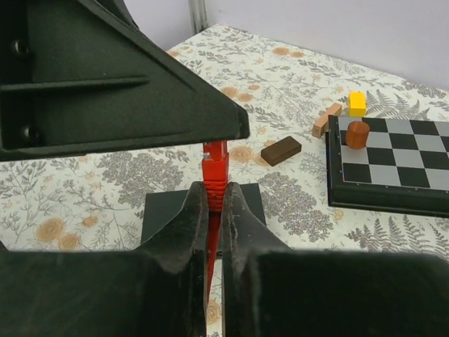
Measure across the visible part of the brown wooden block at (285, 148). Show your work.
Actual size ≈ 6.3 cm
Endpoints: (264, 159), (298, 142)
Size in pixels = √((298 - 264)² + (159 - 142)²) = 38 px
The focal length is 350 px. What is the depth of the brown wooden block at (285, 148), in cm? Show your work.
Distance = focal length · actual size / size in pixels = 350 · 6.3 / 38 = 58.0 cm
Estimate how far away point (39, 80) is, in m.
0.13
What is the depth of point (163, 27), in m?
0.90
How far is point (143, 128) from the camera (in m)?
0.12
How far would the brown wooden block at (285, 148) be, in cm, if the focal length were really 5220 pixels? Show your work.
Distance = focal length · actual size / size in pixels = 5220 · 6.3 / 38 = 865.4 cm
